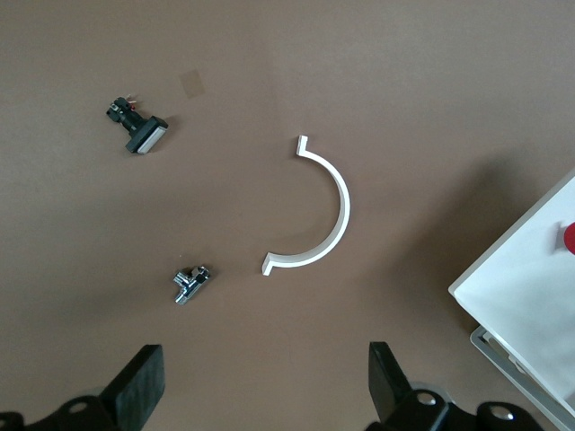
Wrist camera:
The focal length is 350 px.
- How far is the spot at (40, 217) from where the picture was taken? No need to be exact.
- roughly 43 centimetres
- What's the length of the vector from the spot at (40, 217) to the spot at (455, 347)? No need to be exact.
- roughly 64 centimetres
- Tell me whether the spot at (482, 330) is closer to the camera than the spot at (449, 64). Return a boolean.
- false
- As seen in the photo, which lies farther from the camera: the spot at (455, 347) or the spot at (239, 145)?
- the spot at (455, 347)
